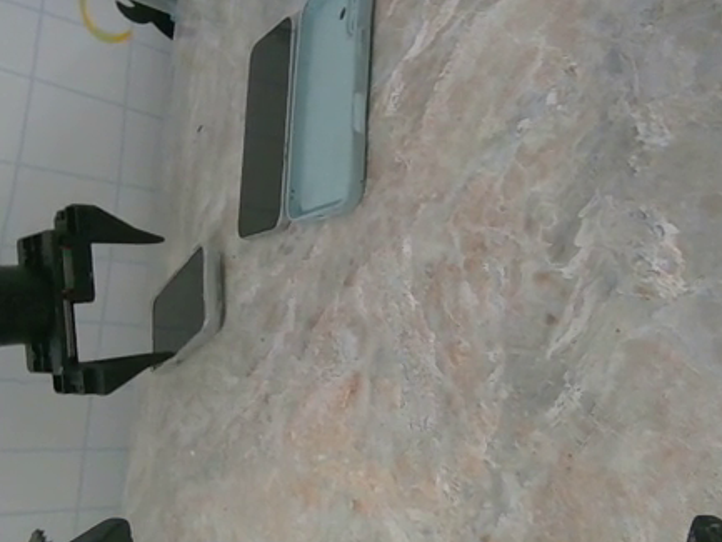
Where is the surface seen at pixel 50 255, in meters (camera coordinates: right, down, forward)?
(-0.216, -0.010, 0.466)

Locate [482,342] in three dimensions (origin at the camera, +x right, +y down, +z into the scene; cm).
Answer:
(5.2, 3.0, 27.3)

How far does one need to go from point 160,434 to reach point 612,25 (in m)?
0.50

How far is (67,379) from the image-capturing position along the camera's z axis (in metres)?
0.49

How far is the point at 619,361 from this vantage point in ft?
0.71

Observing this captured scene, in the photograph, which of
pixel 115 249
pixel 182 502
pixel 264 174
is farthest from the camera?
pixel 115 249

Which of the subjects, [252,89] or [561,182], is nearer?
[561,182]

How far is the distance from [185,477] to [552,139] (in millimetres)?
411

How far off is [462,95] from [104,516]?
2.051ft

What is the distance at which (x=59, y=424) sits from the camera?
27.23 inches

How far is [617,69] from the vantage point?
23.7 cm

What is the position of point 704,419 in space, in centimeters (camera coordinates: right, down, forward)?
(10.5, 4.5, 19.0)

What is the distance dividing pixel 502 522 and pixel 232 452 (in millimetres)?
261

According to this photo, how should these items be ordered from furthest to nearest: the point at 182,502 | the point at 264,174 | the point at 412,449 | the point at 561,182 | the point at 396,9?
the point at 182,502 → the point at 264,174 → the point at 396,9 → the point at 412,449 → the point at 561,182

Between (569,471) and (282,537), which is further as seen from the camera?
(282,537)

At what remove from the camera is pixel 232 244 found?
0.51 metres

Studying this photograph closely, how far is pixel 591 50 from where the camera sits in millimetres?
248

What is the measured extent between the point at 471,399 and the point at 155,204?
0.51m

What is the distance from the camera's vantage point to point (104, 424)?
71.7cm

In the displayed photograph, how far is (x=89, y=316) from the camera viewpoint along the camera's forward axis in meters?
0.71

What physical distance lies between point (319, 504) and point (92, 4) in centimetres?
62.9

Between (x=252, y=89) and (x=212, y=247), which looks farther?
(x=212, y=247)

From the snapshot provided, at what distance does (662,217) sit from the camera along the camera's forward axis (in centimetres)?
21.2
